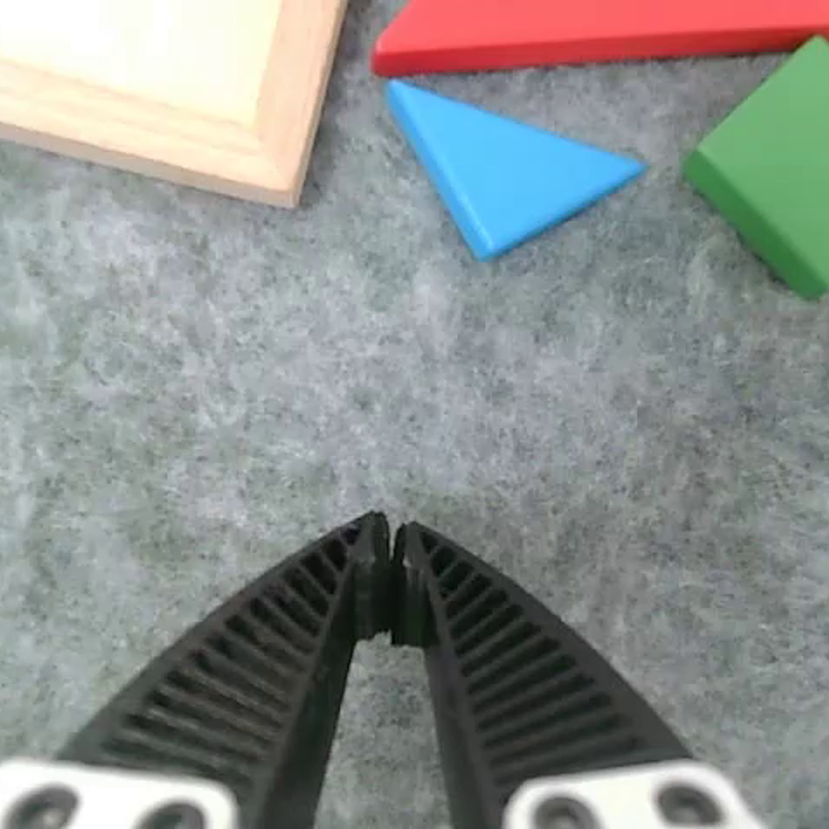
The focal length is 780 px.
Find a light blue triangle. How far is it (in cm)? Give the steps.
Location: (508, 166)
Endpoints: (472, 251), (516, 121)
Span in the image = √((516 − 472)² + (251 − 121)²) = 137 px
Actual span ≈ 2.4 cm
Depth = focal length × actual span / span in the image = 780 × 2.4 / 137 = 13.7 cm
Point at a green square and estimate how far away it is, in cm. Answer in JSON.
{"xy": [810, 166], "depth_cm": 14.1}
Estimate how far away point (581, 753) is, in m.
0.08
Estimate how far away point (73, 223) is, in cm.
13.5
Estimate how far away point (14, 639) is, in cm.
12.8
